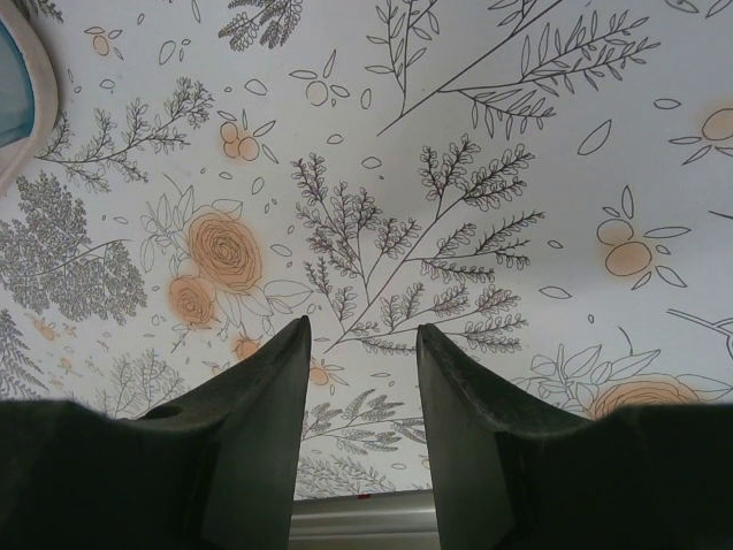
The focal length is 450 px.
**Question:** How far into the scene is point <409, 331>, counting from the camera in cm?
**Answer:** 18.3

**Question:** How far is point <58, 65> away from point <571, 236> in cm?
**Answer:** 21.2

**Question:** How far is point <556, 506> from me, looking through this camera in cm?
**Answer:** 4.8

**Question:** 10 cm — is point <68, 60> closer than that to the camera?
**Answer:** Nope

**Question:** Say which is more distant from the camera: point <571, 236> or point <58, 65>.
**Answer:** point <58, 65>

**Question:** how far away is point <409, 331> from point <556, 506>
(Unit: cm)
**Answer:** 13.6

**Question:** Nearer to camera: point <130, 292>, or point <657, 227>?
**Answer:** point <657, 227>

